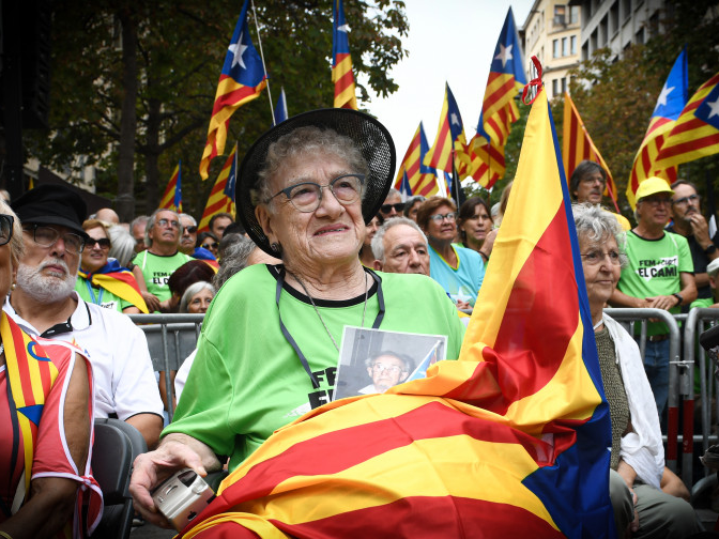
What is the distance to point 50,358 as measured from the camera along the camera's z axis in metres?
2.67

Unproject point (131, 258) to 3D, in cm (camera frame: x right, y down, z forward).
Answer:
(-219, -11, 734)

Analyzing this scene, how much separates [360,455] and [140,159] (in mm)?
22816

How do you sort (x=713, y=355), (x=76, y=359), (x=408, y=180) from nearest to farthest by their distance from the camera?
1. (x=76, y=359)
2. (x=713, y=355)
3. (x=408, y=180)

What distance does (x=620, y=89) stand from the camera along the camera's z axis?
3032 centimetres

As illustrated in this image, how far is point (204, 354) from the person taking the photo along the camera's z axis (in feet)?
8.63

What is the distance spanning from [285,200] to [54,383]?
103 centimetres

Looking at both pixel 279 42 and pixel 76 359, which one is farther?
pixel 279 42

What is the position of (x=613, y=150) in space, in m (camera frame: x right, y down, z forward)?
(9.63, -4.52, 28.89)

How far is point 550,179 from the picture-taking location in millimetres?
2410

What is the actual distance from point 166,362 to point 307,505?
3.20m

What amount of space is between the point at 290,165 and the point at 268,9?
12447 millimetres

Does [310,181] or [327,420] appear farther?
[310,181]

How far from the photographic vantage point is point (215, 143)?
7.98m

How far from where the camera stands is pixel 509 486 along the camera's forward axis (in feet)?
6.44

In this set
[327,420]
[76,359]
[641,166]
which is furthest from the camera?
[641,166]

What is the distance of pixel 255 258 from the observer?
174 inches

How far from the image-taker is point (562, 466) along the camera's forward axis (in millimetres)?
2086

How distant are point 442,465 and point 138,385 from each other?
223 centimetres

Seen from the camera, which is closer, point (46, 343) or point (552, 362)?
point (552, 362)

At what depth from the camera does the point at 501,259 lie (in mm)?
2388

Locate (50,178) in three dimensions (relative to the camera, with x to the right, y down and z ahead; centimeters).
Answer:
(-634, -188, 1577)

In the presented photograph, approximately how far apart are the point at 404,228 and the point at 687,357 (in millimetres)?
1920
